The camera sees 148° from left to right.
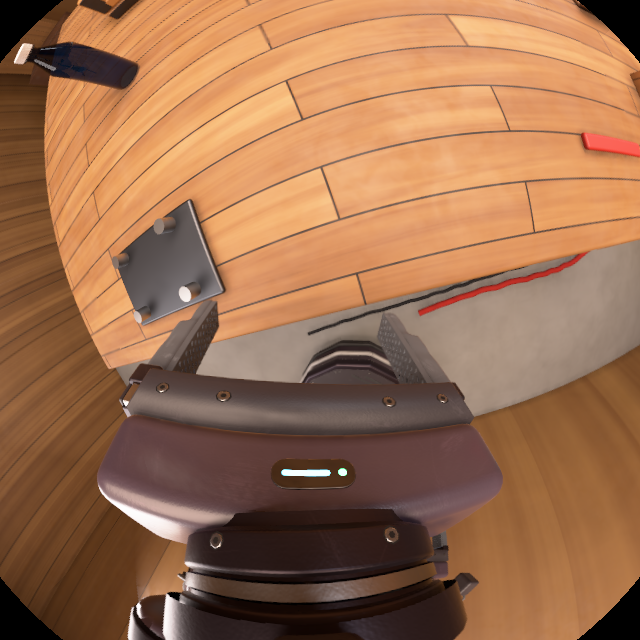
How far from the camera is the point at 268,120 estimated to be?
0.668 feet

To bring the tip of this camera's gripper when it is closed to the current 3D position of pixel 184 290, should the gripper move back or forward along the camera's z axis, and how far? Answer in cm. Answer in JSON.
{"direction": "forward", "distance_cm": 10.5}

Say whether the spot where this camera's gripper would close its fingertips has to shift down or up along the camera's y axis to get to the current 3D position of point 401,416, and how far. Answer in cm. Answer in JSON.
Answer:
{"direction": "down", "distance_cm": 2.9}

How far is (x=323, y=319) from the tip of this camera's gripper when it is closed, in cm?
99.2

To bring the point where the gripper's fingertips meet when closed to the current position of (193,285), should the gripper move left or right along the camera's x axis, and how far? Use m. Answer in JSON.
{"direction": "left", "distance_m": 0.144}

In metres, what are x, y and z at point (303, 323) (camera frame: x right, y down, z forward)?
(-0.079, 0.017, 1.183)

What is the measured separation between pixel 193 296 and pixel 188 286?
0.014 metres

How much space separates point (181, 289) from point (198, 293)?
0.024 metres

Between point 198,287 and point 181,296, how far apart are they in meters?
0.025

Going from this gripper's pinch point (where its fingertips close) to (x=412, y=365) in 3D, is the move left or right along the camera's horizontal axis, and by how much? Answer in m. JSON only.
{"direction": "right", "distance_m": 0.060}

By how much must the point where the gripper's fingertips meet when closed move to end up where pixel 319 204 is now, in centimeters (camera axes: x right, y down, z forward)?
(1.3, -11.9, 7.3)

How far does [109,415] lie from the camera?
5.058 ft

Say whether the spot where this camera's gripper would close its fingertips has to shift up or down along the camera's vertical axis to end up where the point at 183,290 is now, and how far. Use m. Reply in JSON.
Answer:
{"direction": "up", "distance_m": 0.036}

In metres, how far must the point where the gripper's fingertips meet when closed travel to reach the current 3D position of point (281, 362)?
1.179

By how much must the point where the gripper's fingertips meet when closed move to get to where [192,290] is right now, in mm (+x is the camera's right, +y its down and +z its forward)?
(-142, -36, 109)

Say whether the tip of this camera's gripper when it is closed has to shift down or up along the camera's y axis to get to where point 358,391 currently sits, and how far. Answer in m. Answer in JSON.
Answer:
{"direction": "down", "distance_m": 0.023}

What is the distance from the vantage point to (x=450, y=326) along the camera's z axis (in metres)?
1.051

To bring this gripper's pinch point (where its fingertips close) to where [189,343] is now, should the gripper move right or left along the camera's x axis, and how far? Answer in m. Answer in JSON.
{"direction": "left", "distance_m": 0.050}

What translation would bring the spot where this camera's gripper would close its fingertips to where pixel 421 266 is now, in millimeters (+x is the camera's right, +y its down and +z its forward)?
(121, -56, 80)

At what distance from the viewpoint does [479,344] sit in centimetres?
105.5
